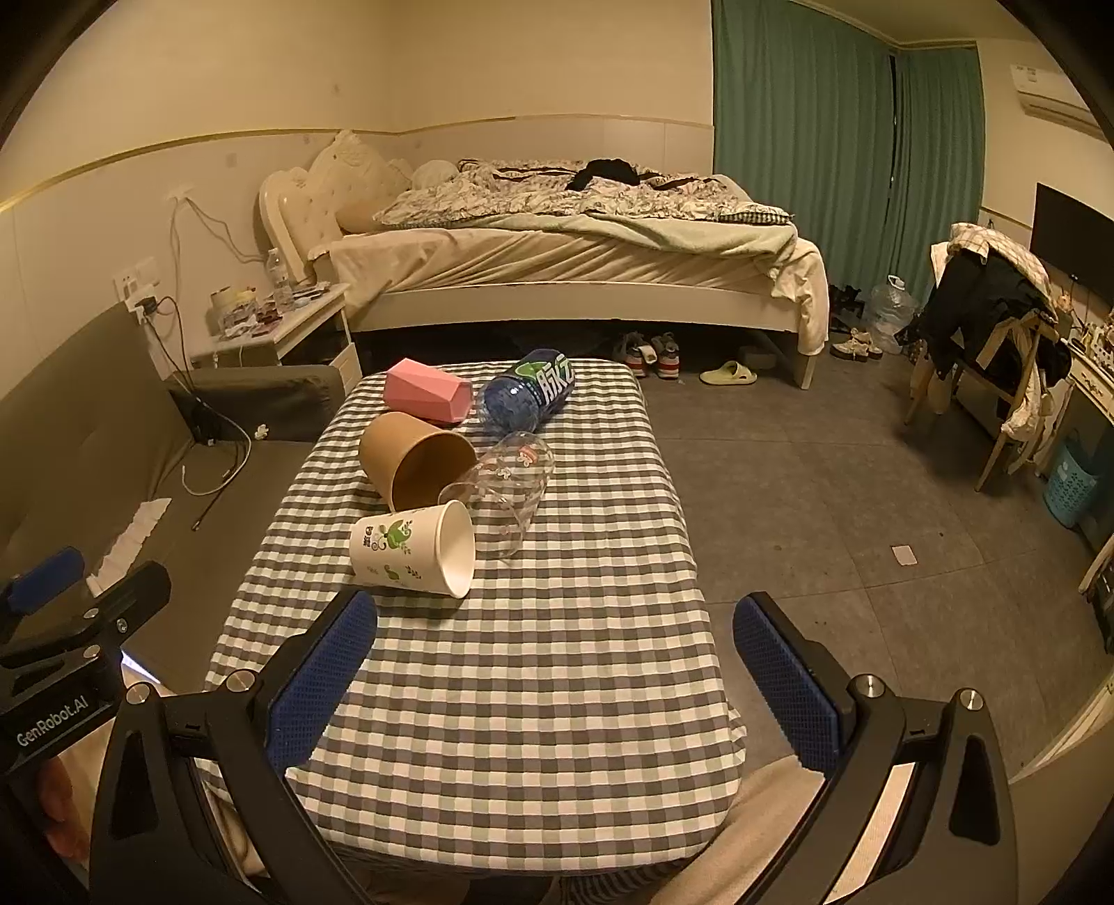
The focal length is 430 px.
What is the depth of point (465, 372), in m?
0.580
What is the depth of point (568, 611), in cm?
30.0
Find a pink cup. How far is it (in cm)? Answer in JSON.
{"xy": [427, 390], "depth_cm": 45.8}
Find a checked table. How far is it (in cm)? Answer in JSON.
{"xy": [558, 662], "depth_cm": 26.9}
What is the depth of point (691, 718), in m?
0.231
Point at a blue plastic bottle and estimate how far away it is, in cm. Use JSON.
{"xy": [530, 397], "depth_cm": 43.1}
